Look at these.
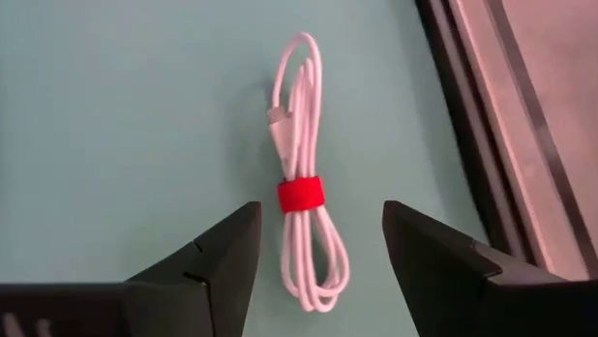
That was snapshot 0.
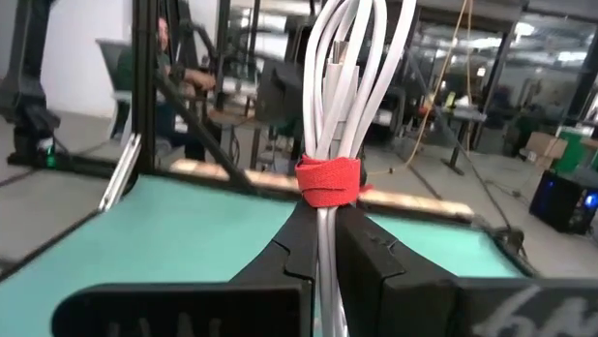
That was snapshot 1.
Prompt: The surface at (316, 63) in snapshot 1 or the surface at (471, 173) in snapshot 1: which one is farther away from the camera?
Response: the surface at (471, 173) in snapshot 1

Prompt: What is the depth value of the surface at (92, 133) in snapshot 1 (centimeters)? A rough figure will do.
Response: approx. 311 cm

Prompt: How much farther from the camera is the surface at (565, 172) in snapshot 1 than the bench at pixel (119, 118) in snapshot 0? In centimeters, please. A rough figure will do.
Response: 263 cm

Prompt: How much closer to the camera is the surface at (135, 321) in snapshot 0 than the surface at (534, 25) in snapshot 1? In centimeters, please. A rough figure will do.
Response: 373 cm

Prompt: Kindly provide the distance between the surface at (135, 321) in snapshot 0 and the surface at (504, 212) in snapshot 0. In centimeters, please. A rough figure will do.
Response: approx. 18 cm

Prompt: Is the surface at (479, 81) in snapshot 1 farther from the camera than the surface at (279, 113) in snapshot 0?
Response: yes

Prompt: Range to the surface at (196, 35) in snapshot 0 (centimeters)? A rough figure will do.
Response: approx. 15 cm

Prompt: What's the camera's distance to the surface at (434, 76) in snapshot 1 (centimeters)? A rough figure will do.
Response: approx. 397 cm

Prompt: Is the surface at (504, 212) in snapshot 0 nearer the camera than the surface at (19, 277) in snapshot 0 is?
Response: no

